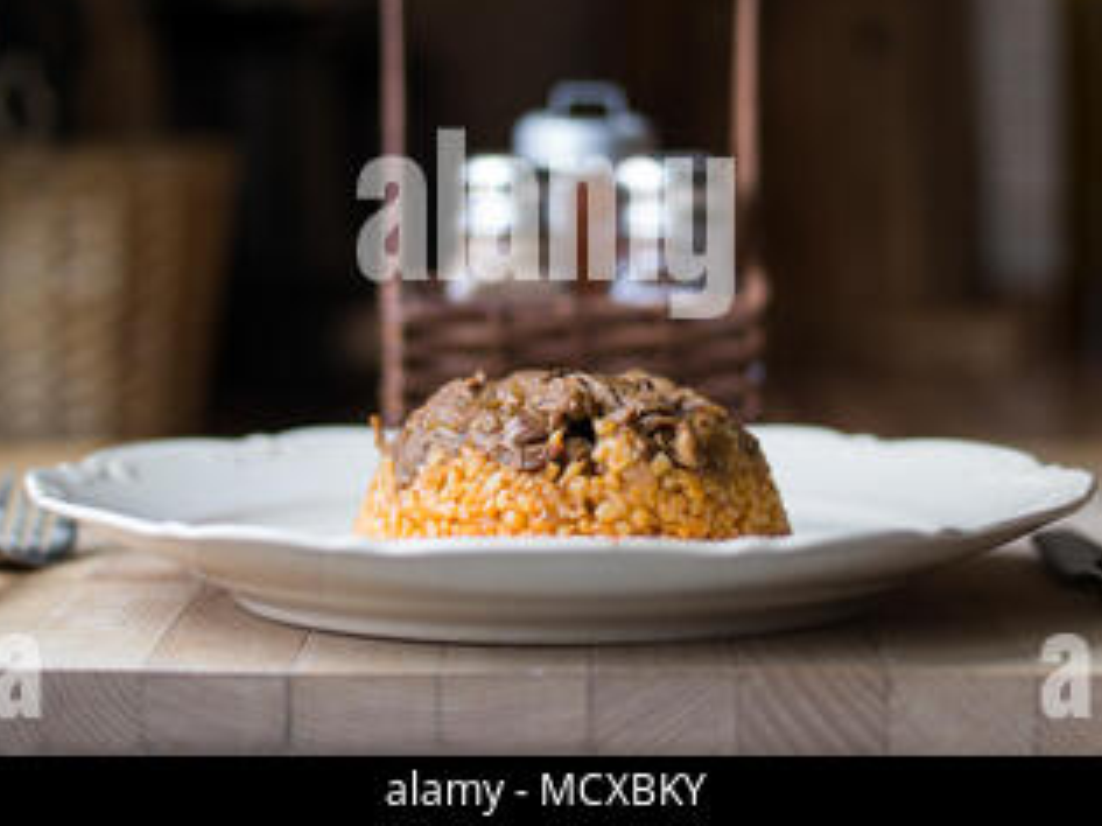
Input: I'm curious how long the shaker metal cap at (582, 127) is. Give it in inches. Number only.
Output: 1.8
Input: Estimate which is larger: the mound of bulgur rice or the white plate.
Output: white plate
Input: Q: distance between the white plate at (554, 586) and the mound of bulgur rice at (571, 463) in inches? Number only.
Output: 2.8
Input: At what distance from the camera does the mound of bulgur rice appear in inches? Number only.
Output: 33.0
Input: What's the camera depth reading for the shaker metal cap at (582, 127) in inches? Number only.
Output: 46.1
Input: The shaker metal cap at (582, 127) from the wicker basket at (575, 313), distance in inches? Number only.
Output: 3.2
